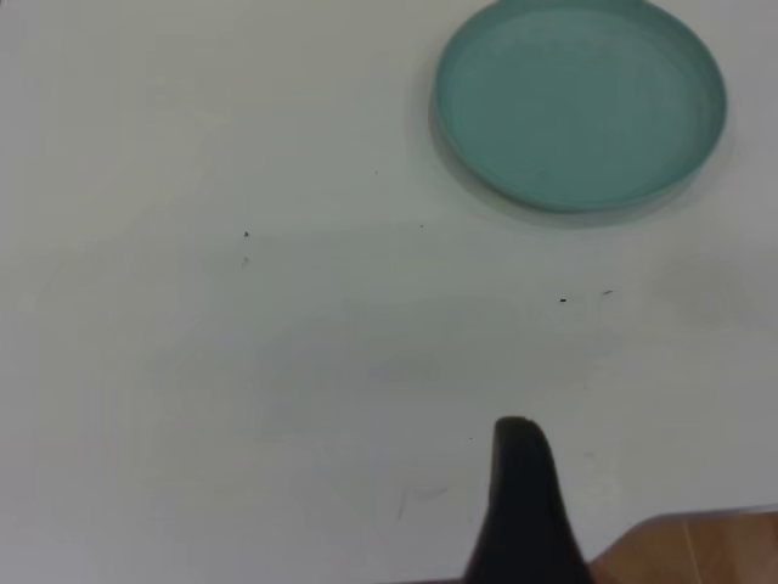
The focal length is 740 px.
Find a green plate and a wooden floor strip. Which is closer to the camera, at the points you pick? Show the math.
Green plate: pixel (581, 104), depth ≈ 52.8 cm
Wooden floor strip: pixel (693, 548), depth ≈ 40.6 cm
Comparison: 40.6 < 52.8
Closer to the camera: wooden floor strip
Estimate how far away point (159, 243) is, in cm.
49.6
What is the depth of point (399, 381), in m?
0.45
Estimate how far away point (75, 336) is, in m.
0.47
